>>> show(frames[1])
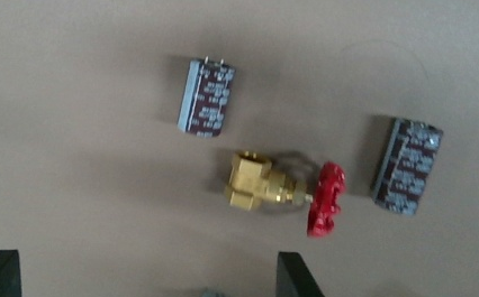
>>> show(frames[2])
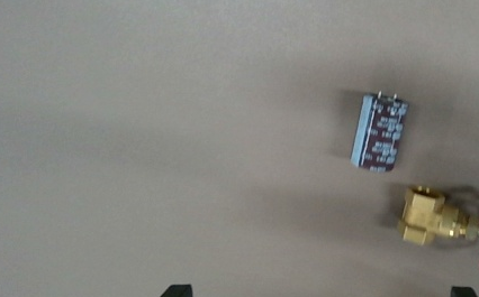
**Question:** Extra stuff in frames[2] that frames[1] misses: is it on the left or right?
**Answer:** Left.

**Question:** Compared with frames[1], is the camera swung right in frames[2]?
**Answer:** No.

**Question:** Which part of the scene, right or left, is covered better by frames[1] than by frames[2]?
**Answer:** Right.

